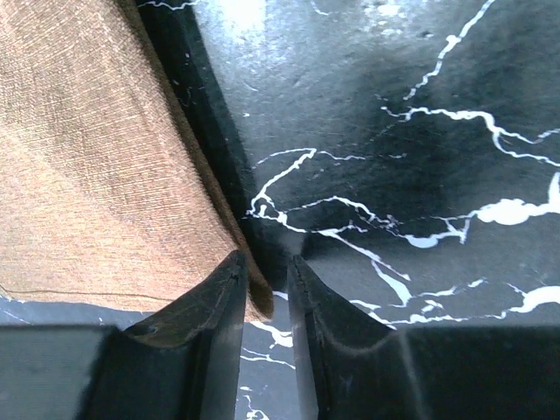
Should the end effector go left or right so it's aligned with the coarse woven brown napkin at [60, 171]?
left

How far is it, along the gripper's heading, from the fingertips to the coarse woven brown napkin? [m] No need to be exact. Just the number.
0.04

